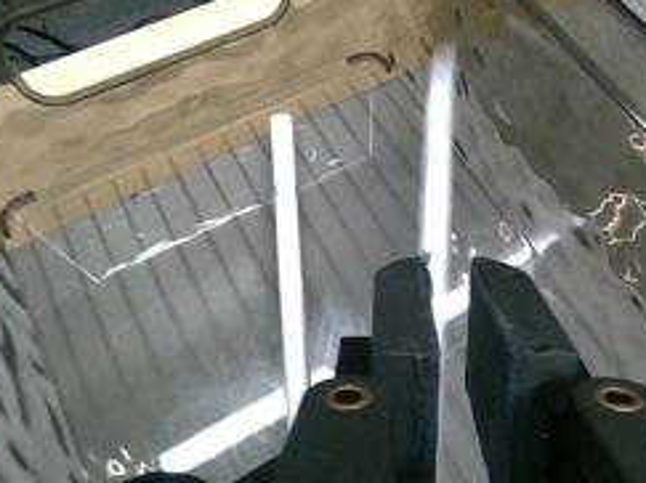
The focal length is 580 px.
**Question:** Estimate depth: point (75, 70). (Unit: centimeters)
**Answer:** 18 cm

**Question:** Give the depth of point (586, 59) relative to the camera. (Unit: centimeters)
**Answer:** 14 cm

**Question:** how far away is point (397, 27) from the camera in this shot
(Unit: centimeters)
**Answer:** 21 cm

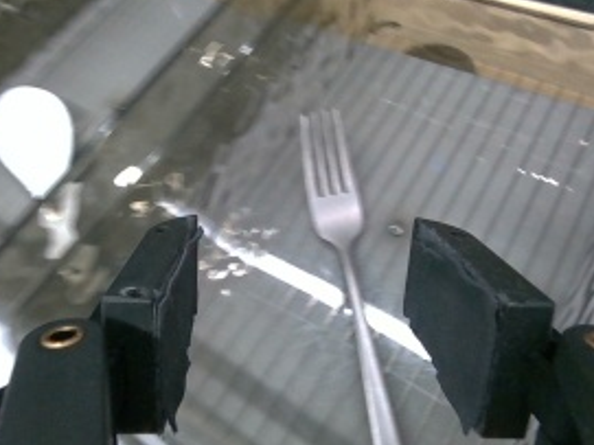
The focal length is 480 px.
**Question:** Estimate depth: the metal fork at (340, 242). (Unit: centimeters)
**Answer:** 22 cm

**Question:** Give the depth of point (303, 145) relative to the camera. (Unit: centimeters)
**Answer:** 25 cm

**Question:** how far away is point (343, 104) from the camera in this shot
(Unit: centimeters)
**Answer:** 26 cm

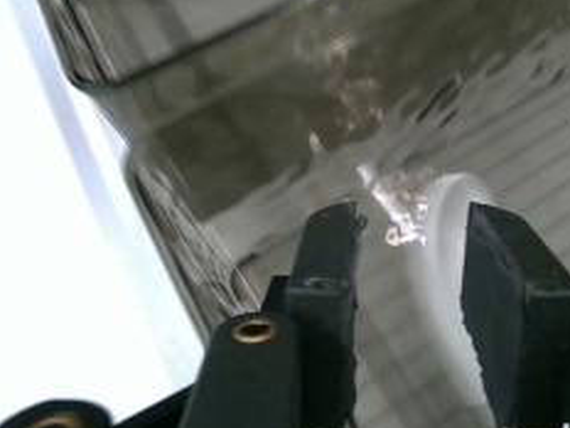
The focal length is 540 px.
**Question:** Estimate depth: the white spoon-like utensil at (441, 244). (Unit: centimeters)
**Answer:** 18 cm

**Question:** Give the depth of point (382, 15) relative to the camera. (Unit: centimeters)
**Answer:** 16 cm

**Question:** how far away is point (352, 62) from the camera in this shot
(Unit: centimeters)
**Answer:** 17 cm

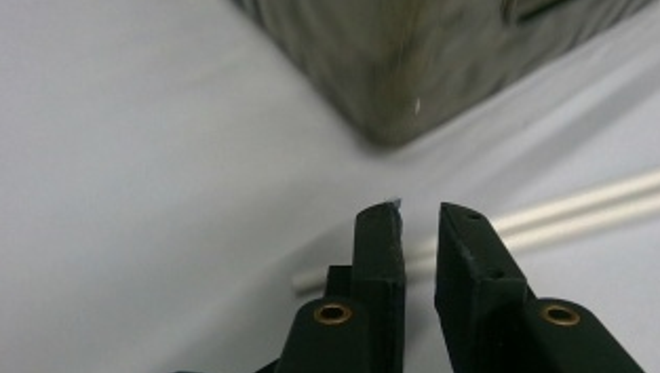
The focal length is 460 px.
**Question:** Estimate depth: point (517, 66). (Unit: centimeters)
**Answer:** 14 cm

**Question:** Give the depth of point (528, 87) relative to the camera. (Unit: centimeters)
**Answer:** 15 cm

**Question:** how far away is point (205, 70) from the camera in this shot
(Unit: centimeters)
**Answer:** 16 cm

